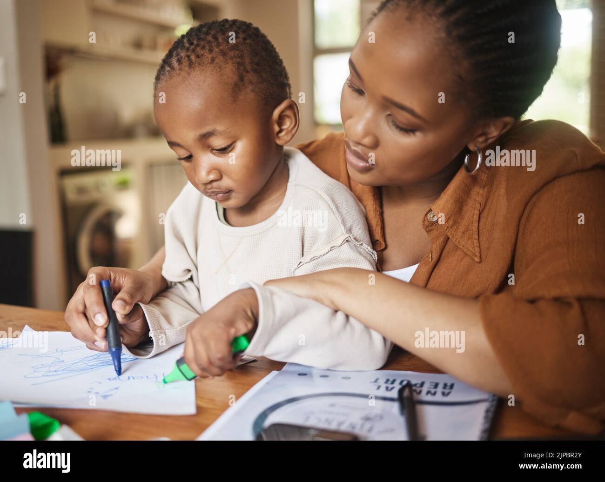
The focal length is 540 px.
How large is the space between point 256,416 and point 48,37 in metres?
2.76

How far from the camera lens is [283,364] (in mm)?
741

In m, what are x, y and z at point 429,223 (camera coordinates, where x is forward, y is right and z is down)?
(0.83, 0.20, -0.03)

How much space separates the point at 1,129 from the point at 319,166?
2.08m

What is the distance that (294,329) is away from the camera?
0.68m

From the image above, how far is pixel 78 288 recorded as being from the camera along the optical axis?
799mm

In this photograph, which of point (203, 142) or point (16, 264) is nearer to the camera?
point (203, 142)

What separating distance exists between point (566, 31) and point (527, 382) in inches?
19.5

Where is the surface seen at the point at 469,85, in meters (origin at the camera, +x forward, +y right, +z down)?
(0.67, 0.21, -0.19)

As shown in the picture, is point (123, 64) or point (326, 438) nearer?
point (326, 438)

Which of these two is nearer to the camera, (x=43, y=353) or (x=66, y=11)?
(x=43, y=353)

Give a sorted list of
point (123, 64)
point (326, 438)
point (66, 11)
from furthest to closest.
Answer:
point (123, 64) → point (66, 11) → point (326, 438)

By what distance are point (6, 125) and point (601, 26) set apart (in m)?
3.83

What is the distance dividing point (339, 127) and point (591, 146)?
431 centimetres

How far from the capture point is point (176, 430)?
56cm

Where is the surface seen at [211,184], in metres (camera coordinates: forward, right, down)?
(0.81, -0.14, -0.09)

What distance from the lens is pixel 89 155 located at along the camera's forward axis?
317 centimetres

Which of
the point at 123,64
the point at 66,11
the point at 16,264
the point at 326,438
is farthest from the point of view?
the point at 123,64

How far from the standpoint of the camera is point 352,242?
80 cm

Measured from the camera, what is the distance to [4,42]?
95.2 inches

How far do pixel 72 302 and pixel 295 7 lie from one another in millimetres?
4431

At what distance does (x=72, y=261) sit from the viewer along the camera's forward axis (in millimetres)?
2949

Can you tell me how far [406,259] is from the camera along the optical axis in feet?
2.98
